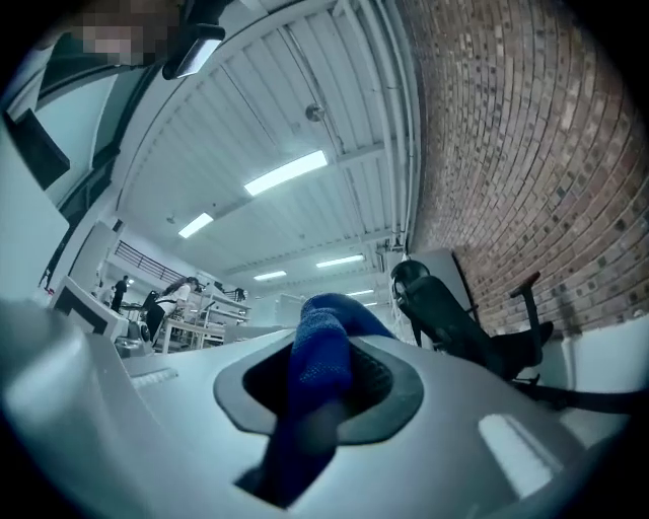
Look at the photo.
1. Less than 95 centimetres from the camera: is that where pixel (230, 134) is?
No
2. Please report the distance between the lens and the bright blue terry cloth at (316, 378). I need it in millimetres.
Approx. 61 millimetres
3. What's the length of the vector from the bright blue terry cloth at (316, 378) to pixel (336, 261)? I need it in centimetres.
Approx. 360.5 centimetres
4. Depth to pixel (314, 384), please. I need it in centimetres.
Approx. 6.0 centimetres
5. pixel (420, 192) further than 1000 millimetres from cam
Yes
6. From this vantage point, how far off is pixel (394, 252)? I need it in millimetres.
Approx. 3501 millimetres
